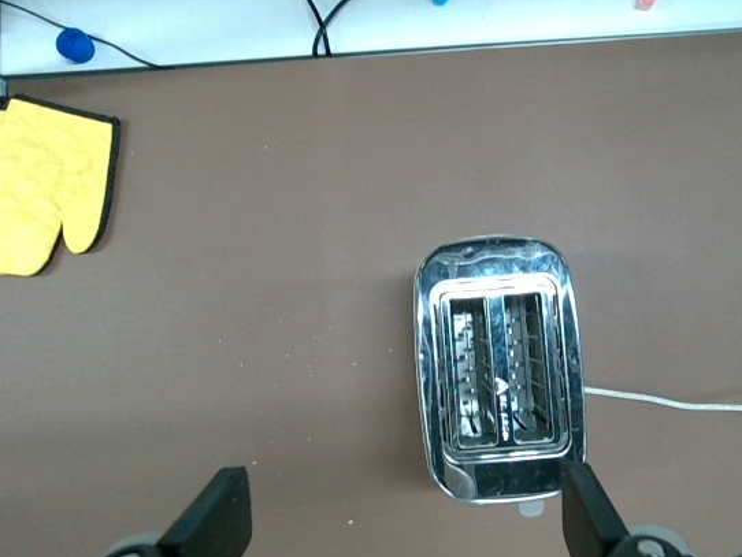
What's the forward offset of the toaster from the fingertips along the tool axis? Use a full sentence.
Only counting the approach direction, the toaster is forward of the fingertip plane by 0.323 meters.
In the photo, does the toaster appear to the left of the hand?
No
